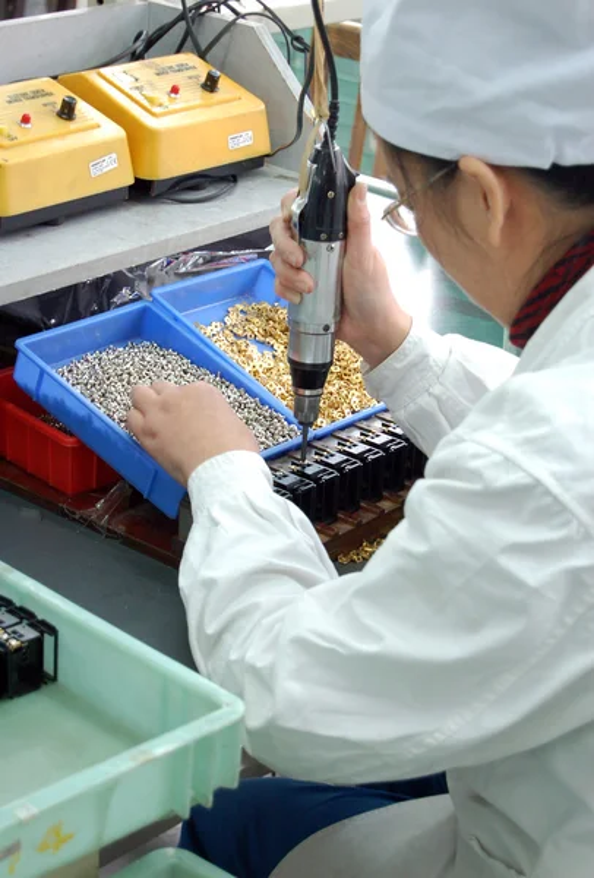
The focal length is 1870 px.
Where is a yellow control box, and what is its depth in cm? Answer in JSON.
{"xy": [177, 117], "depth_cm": 167.9}
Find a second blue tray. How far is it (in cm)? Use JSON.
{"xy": [94, 420], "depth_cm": 147.8}
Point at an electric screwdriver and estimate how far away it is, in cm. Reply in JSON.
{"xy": [326, 275], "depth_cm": 142.2}
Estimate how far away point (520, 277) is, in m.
1.18
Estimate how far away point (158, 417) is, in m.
1.38
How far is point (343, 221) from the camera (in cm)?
140.9
